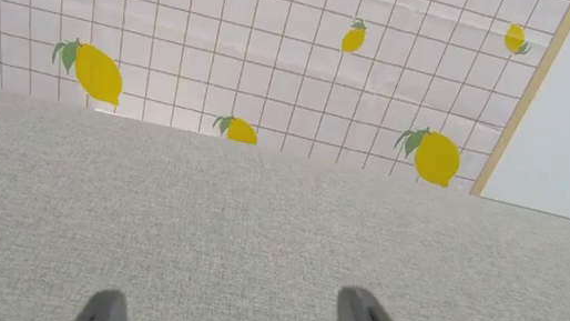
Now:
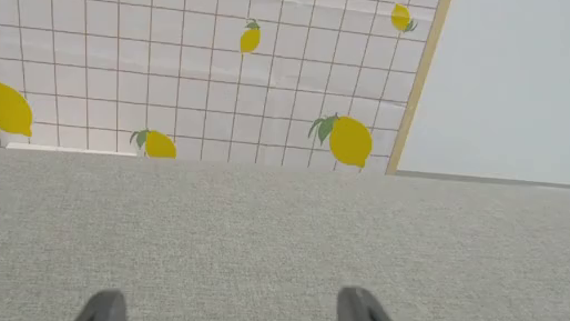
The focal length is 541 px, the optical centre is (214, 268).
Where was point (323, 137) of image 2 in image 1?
[409, 150]
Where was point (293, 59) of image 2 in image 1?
[394, 66]
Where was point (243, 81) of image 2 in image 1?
[338, 81]
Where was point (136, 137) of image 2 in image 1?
[220, 122]
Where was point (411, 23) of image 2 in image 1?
[525, 46]
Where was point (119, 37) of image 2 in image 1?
[221, 19]
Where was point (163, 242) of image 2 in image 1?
[270, 235]
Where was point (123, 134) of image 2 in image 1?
[208, 118]
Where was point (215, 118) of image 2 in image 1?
[303, 114]
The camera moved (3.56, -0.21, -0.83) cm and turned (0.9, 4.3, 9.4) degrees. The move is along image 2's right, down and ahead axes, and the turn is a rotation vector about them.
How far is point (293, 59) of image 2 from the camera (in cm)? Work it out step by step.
In image 1: (394, 66)
Lens distortion: small
Corrected for the turn = (394, 66) rotated by (-0.9, -4.3, -9.4) degrees = (316, 57)
Disparity in x = 316 - 293 = 23 px
Pixels from centre = 316 - 214 = 102 px
Depth = (focal length * move right - pixels from centre * move ahead) / disparity = (541 * 3.56 - 102 * (-0.83)) / 23 = (1925.96 - (-84.66)) / 23 = 2010.62 / 23 = 87.4 cm
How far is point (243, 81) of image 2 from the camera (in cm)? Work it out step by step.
In image 1: (338, 81)
Lens distortion: small
Corrected for the turn = (338, 81) rotated by (-0.9, -4.3, -9.4) degrees = (265, 79)
Disparity in x = 265 - 243 = 22 px
Pixels from centre = 265 - 214 = 51 px
Depth = (focal length * move right - pixels from centre * move ahead) / disparity = (541 * 3.56 - 51 * (-0.83)) / 22 = (1925.96 - (-42.33)) / 22 = 1968.29 / 22 = 89.5 cm
